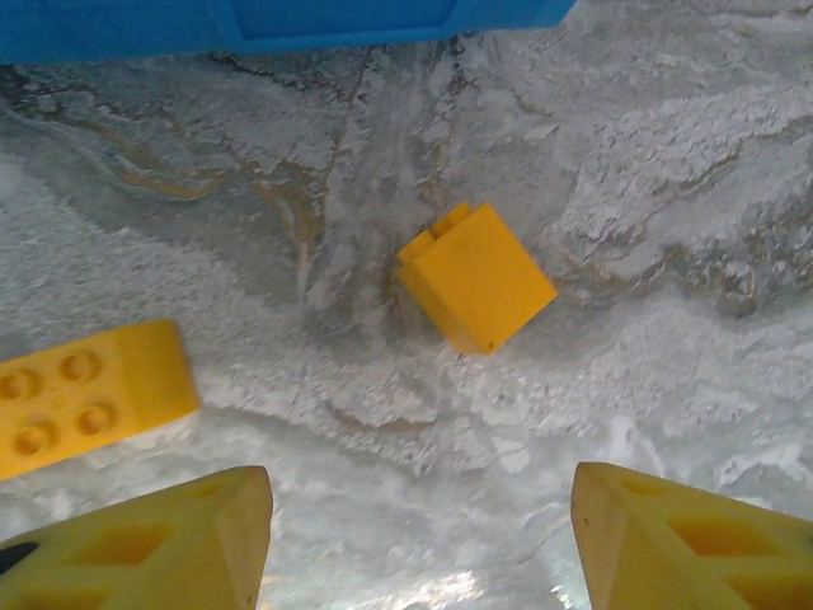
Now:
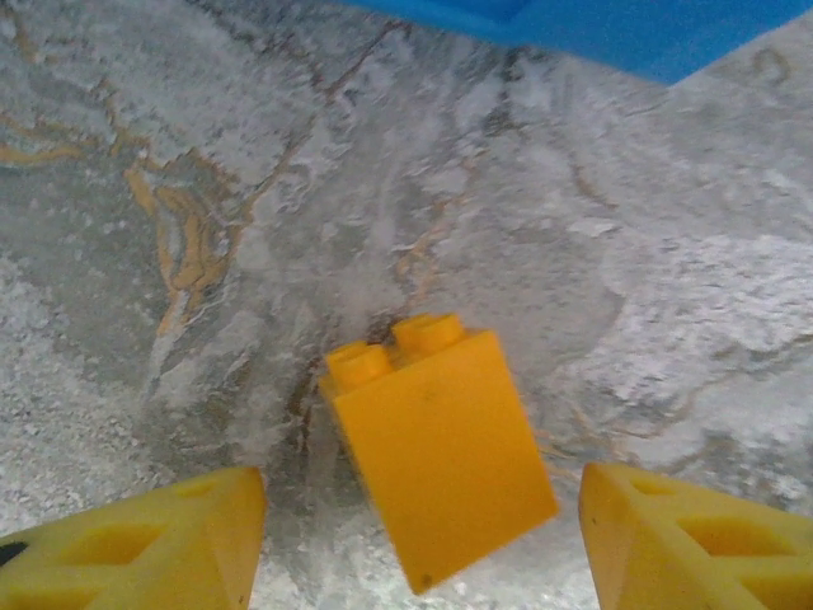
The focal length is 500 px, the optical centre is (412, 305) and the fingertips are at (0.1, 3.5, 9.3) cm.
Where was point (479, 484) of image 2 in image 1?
[505, 287]
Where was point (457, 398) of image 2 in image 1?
[478, 243]
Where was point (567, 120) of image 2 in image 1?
[502, 67]
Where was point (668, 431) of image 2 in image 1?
[635, 251]
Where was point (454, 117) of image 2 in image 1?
[429, 90]
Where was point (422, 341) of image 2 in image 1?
[449, 220]
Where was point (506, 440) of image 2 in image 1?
[512, 260]
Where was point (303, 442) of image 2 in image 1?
[398, 312]
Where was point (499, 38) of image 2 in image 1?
[441, 35]
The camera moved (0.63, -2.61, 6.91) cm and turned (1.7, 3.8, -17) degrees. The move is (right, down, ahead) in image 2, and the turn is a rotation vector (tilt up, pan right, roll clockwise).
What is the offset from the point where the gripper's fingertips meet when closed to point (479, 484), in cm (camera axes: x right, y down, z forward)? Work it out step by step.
In image 1: (505, 287)
Lens distortion: small
With the camera's turn undone = (505, 287) rotated by (-1.7, -3.8, 17) degrees = (471, 325)
Parallax in y = 325 − 484 = -159 px
Pixels from centre = 325 − 305 = 20 px
Depth = (focal length × move down − pixels from centre × move ahead) / parallax = (500 × (-2.61) − 20 × 6.91) / (-159) = (-1305 − 138.2) / (-159) = -1443.2 / (-159) = 9.1 cm
Right of the camera = (x − centre x) × depth / focal length = (479 − 412) × 9.1 / 500 = 1.2 cm
Down from the camera = (y − centre y) × depth / focal length = (484 − 305) × 9.1 / 500 = 3.3 cm
From the fingertips = (right, down, depth) − fingertips = (1.2, 3.3, 9.1) − (0.1, 3.5, 9.3) = (1.1, -0.2, -0.2) cm
Is that point where the fingertips would close? yes
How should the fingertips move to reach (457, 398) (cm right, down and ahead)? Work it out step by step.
In image 1: (478, 243)
Lens distortion: small
With the camera's turn undone = (478, 243) rotated by (-1.7, -3.8, 17) degrees = (458, 275)
Parallax in y = 275 − 398 = -123 px
Pixels from centre = 275 − 305 = -30 px
Depth = (focal length × move down − pixels from centre × move ahead) / parallax = (500 × (-2.61) − (-30) × 6.91) / (-123) = (-1305 − (-207.3)) / (-123) = -1097.7 / (-123) = 8.9 cm
Right of the camera = (x − centre x) × depth / focal length = (457 − 412) × 8.9 / 500 = 0.8 cm
Down from the camera = (y − centre y) × depth / focal length = (398 − 305) × 8.9 / 500 = 1.7 cm
From the fingertips = (right, down, depth) − fingertips = (0.8, 1.7, 8.9) − (0.1, 3.5, 9.3) = (0.7, -1.8, -0.4) cm
Is that point where the fingertips would close? no
